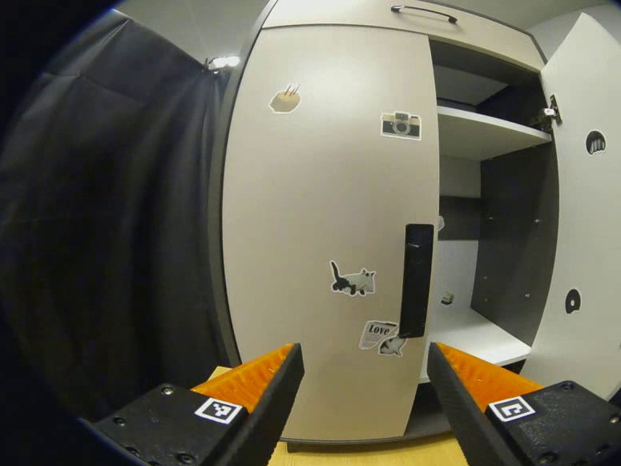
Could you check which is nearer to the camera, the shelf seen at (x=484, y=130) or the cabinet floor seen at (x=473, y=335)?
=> the shelf
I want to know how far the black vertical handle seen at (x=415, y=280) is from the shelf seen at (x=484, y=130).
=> 11in
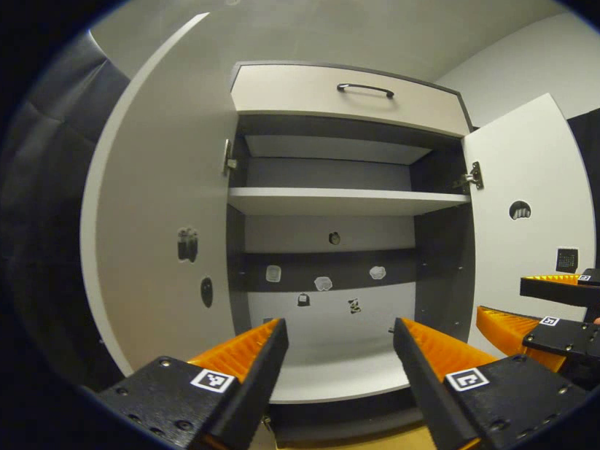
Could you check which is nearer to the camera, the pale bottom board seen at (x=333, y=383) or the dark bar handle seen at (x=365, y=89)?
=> the dark bar handle
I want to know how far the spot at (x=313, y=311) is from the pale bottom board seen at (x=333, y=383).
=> 8in
